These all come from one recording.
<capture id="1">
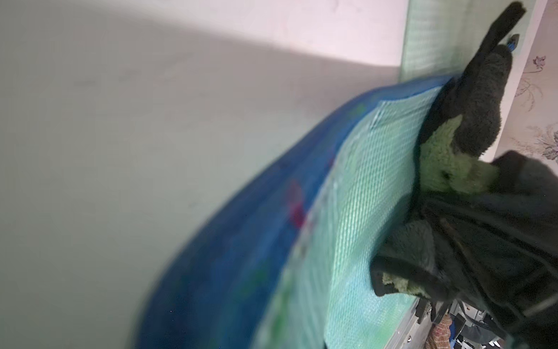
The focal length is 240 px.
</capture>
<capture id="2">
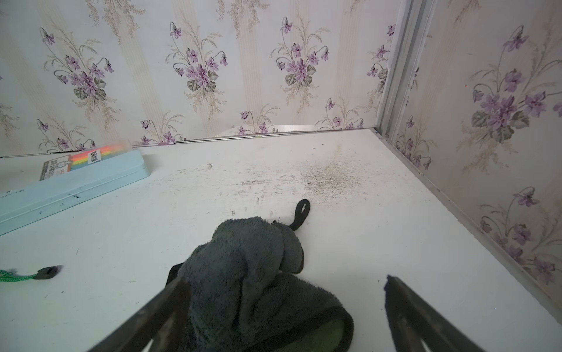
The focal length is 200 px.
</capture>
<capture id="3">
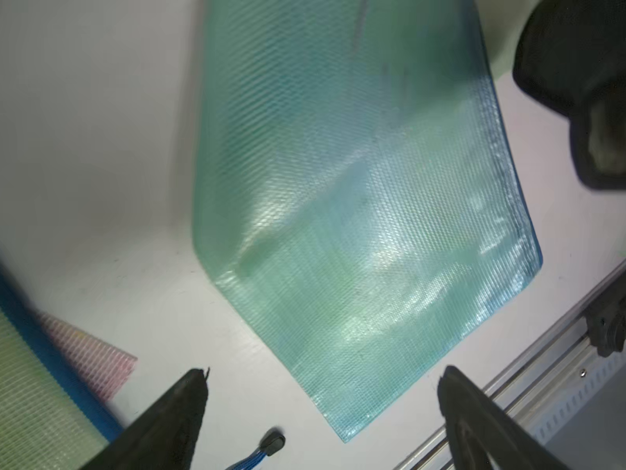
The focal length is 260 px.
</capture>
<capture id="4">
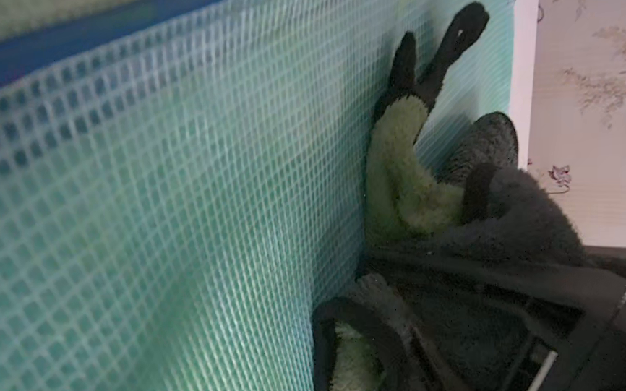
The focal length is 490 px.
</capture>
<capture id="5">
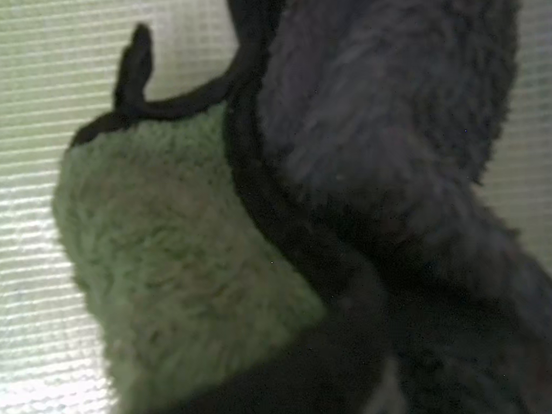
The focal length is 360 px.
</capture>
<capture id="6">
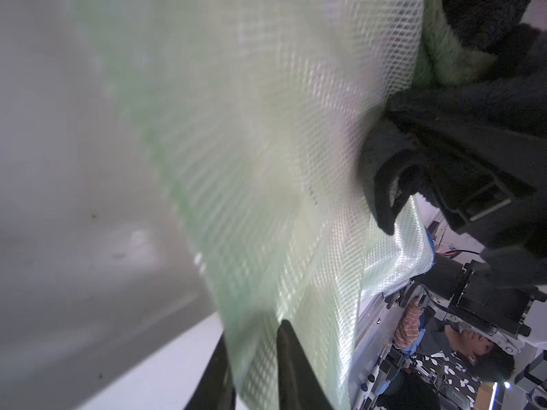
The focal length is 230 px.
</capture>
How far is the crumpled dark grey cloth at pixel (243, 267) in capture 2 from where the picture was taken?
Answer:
Approx. 14.9 cm.
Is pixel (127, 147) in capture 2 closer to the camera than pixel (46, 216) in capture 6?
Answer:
No.
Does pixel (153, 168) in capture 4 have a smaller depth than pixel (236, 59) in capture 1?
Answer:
No.
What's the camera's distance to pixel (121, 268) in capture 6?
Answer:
Approx. 6.4 cm.
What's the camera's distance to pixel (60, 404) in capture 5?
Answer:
Approx. 10.2 cm.
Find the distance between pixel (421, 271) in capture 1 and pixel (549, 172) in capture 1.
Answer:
Approx. 8.1 cm.
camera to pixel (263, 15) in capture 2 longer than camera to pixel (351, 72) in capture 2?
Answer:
No.
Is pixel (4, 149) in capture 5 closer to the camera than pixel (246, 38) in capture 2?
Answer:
Yes.
